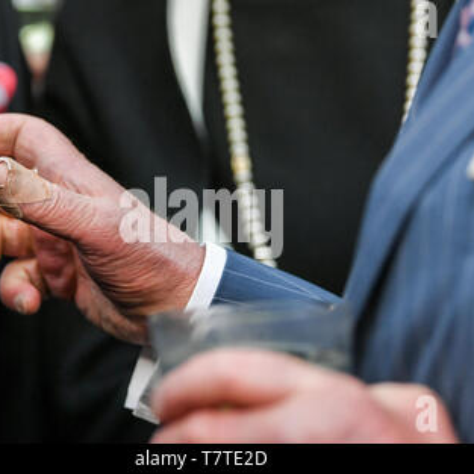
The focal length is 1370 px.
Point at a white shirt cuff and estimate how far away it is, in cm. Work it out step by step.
Pixel: (194, 303)
Endpoints: (126, 406), (224, 249)
Apparent span = √((224 − 126)² + (406 − 249)²) = 185 px
Physical span ≈ 10.5 cm
Depth = focal length × physical span / apparent span = 1370 × 10.5 / 185 = 77.8 cm
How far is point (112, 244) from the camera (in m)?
0.730
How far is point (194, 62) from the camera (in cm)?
100.3
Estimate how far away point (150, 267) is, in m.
0.755
